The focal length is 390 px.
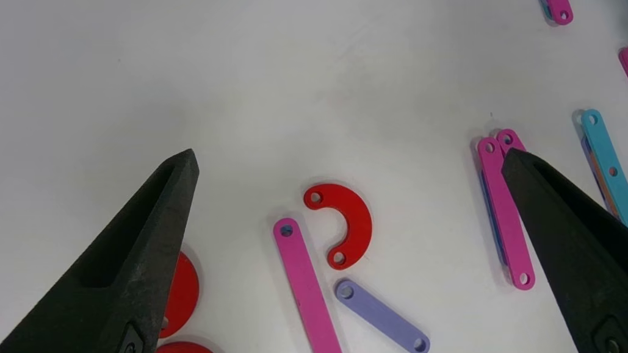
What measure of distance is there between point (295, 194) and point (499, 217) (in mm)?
170

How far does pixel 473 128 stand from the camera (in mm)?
343

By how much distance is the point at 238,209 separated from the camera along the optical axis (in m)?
0.30

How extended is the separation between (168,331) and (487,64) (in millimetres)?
346

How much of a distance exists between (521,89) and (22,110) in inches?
16.29

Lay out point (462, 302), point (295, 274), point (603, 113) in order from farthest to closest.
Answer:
point (603, 113) → point (462, 302) → point (295, 274)

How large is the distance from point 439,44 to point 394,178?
0.432 ft

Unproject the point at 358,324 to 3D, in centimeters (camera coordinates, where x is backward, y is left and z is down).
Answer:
(-30.4, -3.5, 11.5)

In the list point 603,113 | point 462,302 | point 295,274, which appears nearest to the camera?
point 295,274

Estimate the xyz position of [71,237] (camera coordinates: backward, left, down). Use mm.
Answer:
(-286, 175, 44)

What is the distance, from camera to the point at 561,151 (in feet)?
1.16

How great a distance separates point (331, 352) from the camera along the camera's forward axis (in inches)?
11.41

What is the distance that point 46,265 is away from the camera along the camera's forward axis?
0.28 metres

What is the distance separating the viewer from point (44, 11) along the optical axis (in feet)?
1.02

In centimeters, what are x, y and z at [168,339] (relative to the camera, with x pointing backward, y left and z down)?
(-28.3, 10.4, 11.7)

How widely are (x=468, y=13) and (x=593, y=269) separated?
1.104ft

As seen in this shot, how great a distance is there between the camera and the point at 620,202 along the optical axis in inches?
13.43

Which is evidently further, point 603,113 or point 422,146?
point 603,113

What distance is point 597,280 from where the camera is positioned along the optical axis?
0.275 feet

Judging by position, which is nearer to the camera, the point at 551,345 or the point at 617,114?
the point at 551,345

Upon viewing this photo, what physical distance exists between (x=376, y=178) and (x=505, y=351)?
17.7cm

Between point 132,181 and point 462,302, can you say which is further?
point 462,302

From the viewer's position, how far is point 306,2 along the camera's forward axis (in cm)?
34.1
